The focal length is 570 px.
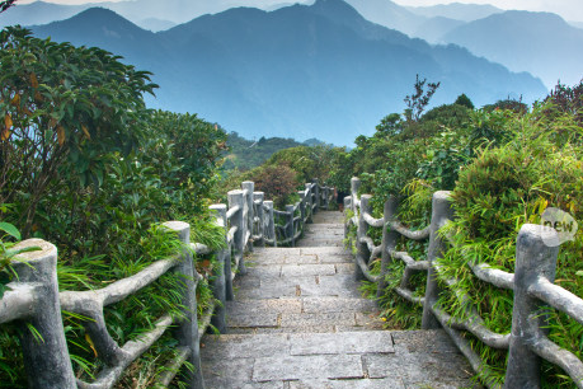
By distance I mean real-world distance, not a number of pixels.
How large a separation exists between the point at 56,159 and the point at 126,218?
1.44 ft

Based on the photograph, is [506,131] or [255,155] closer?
[506,131]

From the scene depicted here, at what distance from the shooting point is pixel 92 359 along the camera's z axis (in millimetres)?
2273

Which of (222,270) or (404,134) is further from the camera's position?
(404,134)

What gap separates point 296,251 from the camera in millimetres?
8803

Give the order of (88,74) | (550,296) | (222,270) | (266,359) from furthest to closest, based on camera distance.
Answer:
(222,270) > (266,359) > (88,74) > (550,296)

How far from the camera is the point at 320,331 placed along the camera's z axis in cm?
474

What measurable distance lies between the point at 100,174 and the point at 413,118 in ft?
53.8

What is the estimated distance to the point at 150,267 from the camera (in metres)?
2.72

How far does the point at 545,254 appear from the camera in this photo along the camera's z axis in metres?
2.40

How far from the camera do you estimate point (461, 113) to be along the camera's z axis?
52.7 feet

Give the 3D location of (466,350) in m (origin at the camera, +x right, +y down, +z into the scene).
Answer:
(1.05, 0.93, 3.32)

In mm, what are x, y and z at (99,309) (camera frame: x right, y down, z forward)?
(-710, 429, 2130)

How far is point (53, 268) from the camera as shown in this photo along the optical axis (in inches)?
69.7

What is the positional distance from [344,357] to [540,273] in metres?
1.79

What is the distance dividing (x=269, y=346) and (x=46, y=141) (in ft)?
6.85

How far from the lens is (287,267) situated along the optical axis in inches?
291

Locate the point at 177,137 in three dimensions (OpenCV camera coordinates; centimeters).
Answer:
(-125, -62, 641)

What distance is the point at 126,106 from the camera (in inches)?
110

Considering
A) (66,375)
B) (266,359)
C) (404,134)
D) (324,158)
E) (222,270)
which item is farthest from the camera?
(324,158)

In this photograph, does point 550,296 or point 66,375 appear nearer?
point 66,375

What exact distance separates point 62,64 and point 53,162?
474 millimetres

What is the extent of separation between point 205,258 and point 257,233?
538 centimetres
